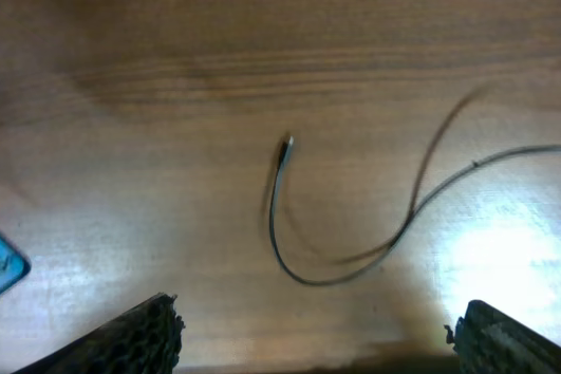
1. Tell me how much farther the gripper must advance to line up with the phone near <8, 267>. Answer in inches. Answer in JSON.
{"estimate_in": 8.7}
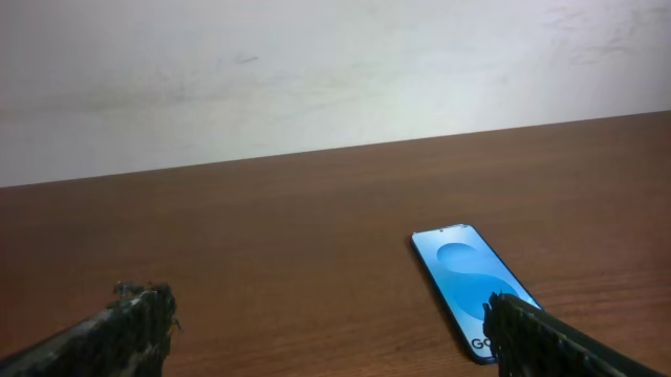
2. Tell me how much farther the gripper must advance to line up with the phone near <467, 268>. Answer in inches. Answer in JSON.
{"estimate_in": 7.7}
